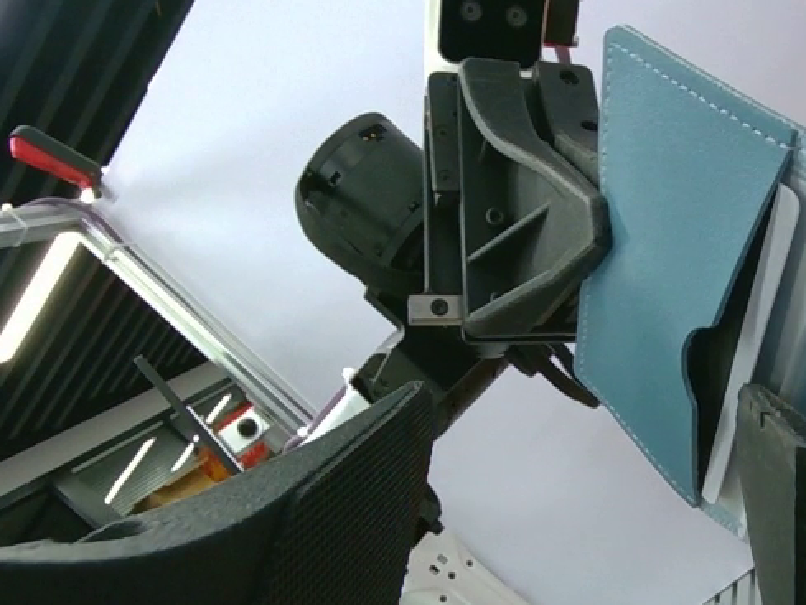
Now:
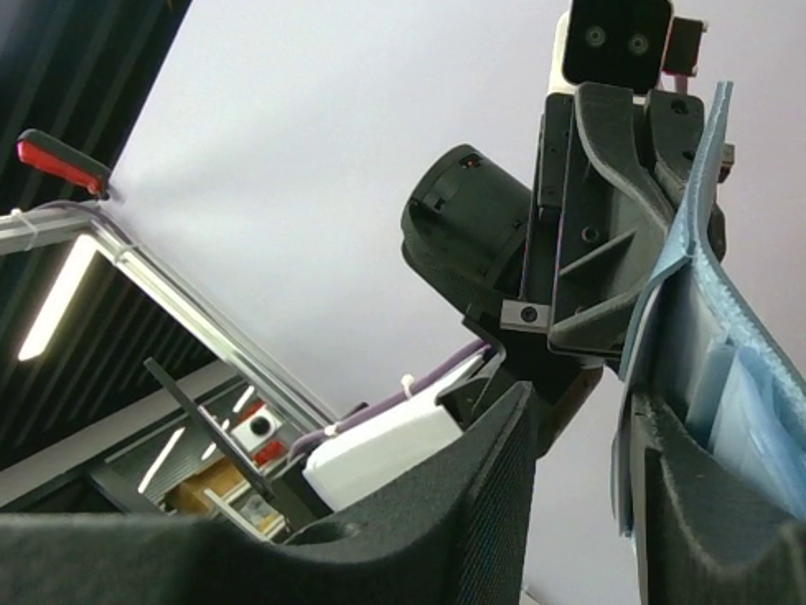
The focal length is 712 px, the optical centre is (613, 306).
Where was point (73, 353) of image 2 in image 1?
[45, 357]
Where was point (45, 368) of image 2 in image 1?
[15, 373]
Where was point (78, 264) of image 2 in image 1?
[56, 263]
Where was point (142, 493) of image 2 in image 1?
[109, 504]
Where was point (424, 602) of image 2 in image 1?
on the gripper
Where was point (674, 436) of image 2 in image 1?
on the gripper
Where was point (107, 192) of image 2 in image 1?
[100, 190]
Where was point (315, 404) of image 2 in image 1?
[304, 407]
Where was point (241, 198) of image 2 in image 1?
[236, 198]
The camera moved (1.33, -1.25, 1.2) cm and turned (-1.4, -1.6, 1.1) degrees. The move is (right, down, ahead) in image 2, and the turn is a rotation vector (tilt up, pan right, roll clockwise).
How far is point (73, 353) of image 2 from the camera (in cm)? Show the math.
Same point in image 1: (45, 357)
Lens distortion: too large to triangulate
Estimated depth ≈ 352.0 cm
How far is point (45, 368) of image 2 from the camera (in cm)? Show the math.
Same point in image 1: (15, 373)
Lens distortion: too large to triangulate
Estimated depth ≈ 341.4 cm
